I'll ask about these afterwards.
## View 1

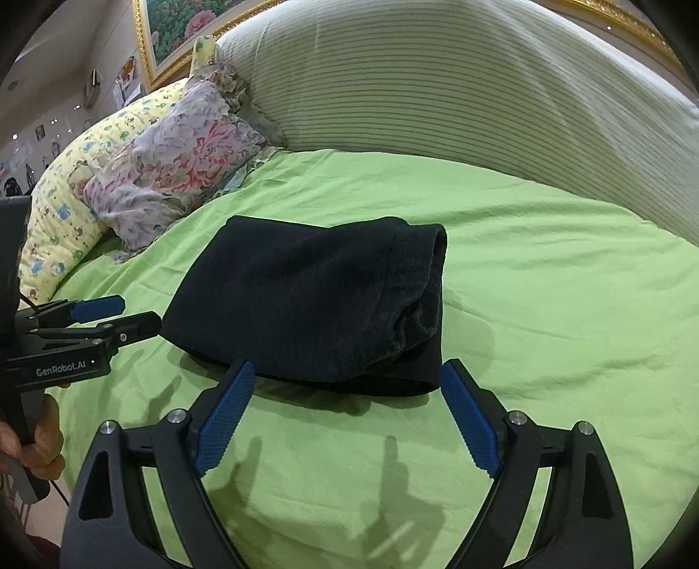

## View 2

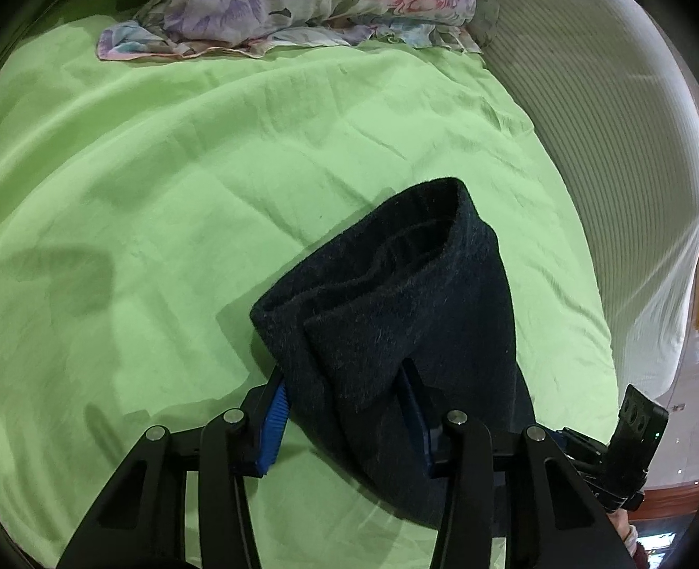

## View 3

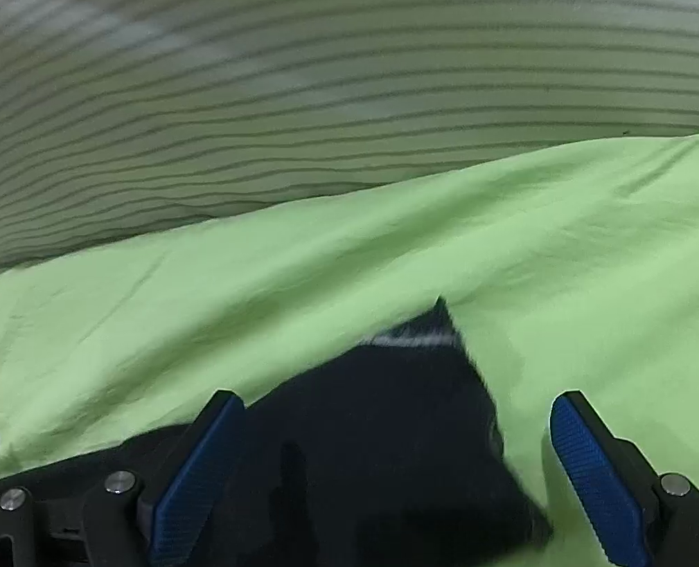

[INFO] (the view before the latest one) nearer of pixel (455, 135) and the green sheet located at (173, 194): the green sheet located at (173, 194)
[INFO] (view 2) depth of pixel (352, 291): 12.7cm
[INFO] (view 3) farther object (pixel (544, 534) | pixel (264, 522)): pixel (264, 522)
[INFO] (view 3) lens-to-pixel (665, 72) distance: 10.5cm
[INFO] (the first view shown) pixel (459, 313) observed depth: 22.2cm
